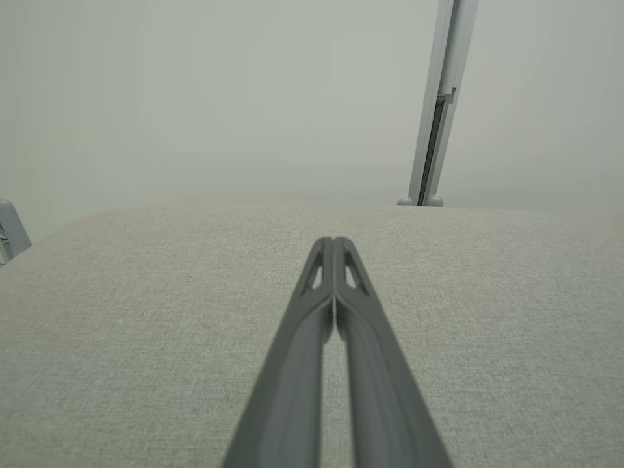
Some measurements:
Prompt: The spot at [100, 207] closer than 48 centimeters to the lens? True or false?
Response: false

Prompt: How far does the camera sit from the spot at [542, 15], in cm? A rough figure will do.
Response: 61

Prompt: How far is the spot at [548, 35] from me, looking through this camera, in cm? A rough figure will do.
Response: 63

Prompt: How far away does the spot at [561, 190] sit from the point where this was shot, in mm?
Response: 792

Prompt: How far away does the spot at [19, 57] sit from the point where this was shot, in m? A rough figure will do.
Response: 0.71

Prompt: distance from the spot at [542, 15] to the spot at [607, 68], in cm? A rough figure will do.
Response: 21

